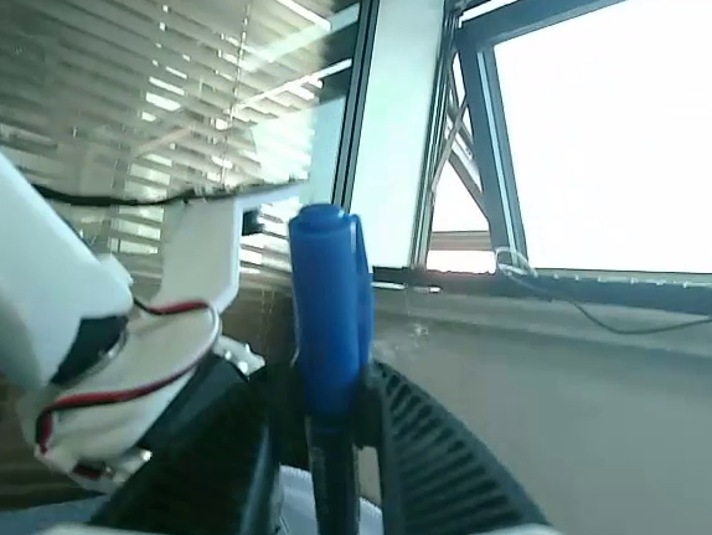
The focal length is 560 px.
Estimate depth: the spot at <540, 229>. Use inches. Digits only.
34.4

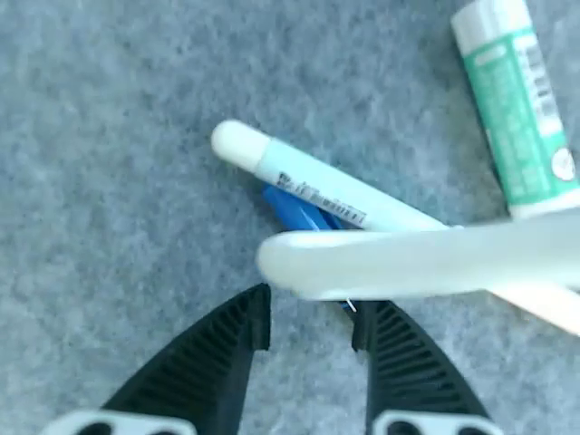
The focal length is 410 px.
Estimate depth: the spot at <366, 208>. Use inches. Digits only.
5.0

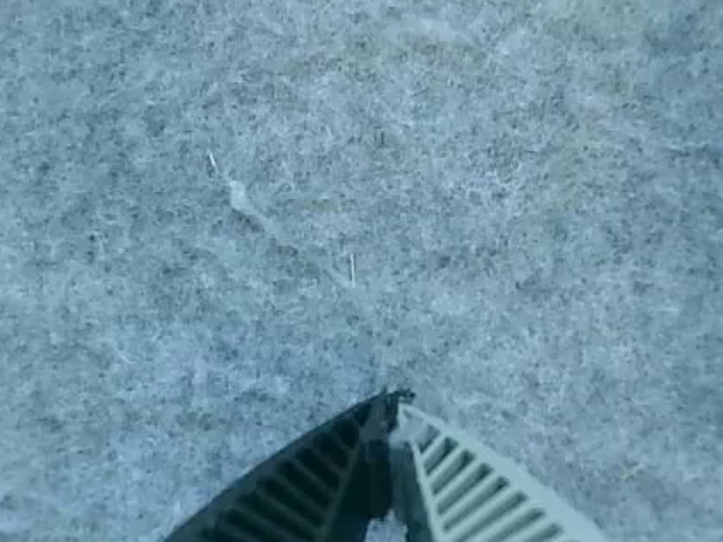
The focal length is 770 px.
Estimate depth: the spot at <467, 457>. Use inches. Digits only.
4.5

